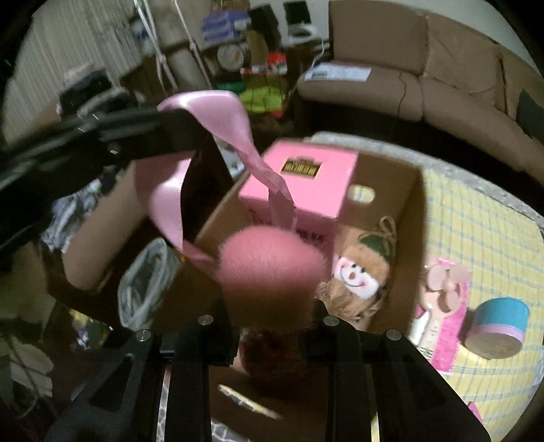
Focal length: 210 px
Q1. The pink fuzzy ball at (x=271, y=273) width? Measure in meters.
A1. Best guess: 0.038 meters.

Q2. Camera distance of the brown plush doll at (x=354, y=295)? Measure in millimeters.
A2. Somewhere near 224 millimeters.

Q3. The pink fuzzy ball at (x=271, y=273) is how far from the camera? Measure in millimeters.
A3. Maybe 72 millimeters.

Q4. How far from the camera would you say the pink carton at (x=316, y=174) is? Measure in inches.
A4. It's roughly 7.4 inches from the lens.

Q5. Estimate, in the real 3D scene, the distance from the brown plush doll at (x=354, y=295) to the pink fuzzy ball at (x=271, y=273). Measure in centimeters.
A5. Approximately 19.5 centimeters.

